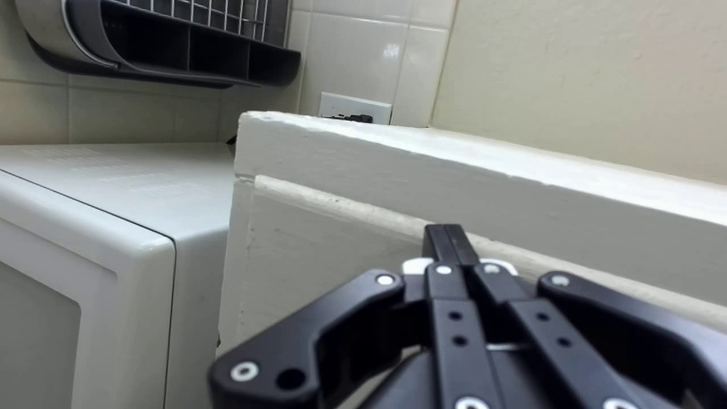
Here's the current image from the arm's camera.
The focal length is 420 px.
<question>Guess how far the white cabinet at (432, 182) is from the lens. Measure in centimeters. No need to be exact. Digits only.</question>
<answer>19</answer>
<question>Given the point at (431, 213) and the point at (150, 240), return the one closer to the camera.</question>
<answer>point at (431, 213)</answer>
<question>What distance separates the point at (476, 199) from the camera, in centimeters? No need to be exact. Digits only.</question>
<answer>18</answer>
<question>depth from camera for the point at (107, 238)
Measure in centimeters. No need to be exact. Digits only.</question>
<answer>28</answer>
